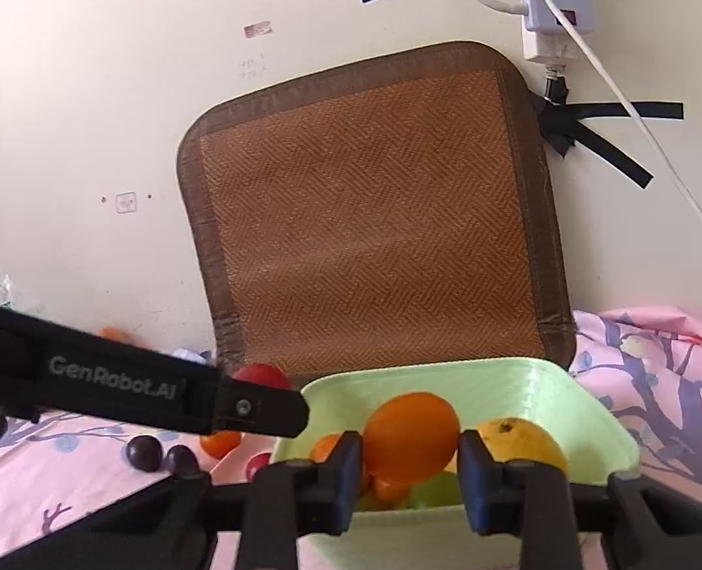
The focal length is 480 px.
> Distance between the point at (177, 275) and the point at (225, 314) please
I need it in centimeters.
8.2 cm
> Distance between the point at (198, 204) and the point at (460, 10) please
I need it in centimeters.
35.2 cm
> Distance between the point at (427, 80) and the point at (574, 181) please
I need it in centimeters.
17.8 cm
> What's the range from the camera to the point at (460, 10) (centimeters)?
44.3 cm
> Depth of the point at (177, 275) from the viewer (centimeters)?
57.0 cm
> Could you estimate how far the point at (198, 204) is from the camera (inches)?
21.0 in
